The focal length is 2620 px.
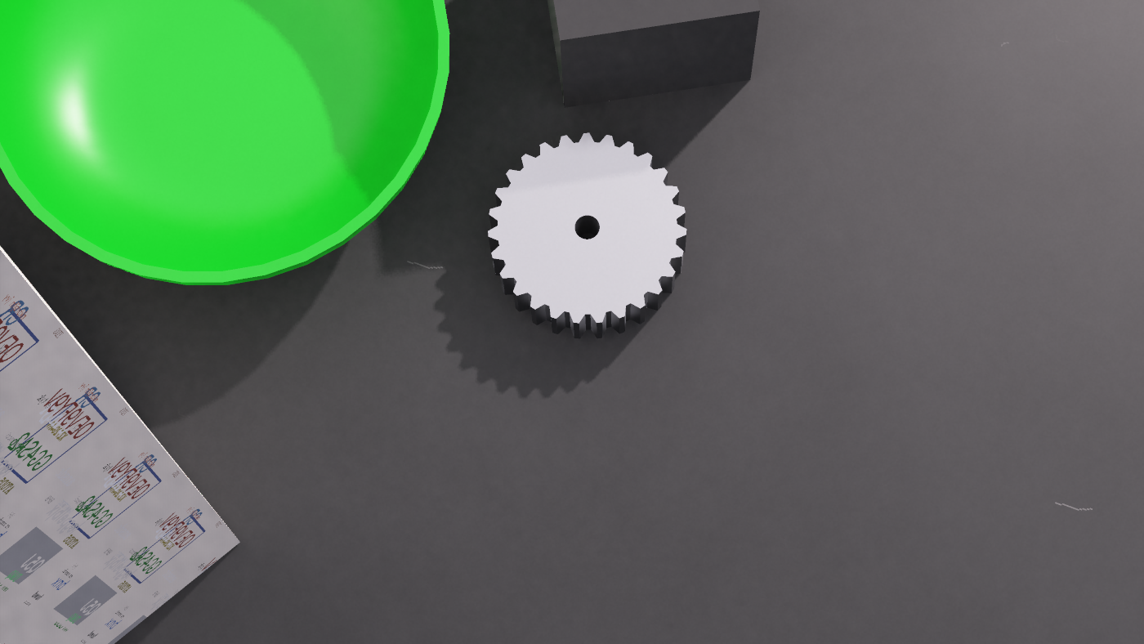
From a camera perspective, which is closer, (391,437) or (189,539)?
(189,539)

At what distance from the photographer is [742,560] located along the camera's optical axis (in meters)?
0.700

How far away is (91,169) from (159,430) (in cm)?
7.5

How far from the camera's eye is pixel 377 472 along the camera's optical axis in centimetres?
70.8

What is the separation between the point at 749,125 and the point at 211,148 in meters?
0.150

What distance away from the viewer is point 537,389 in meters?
0.713

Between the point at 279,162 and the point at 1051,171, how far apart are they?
21.4 cm

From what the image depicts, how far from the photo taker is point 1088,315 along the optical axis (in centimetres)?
71.5

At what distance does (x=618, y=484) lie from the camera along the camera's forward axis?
70.6cm

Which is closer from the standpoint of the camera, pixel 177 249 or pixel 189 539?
pixel 189 539

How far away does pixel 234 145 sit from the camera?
728 mm

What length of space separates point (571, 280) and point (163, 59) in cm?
13.4

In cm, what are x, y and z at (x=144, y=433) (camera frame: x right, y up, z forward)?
(-9.3, -2.4, 56.7)

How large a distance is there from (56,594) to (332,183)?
154mm

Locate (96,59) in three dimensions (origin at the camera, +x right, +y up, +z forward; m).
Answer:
(-0.133, 0.074, 0.733)

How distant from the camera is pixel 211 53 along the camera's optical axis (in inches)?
28.94

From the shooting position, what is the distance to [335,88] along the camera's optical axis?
0.732m

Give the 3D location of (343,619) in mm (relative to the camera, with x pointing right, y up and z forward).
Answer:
(-61, -79, 698)

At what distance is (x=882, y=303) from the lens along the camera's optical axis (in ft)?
2.353
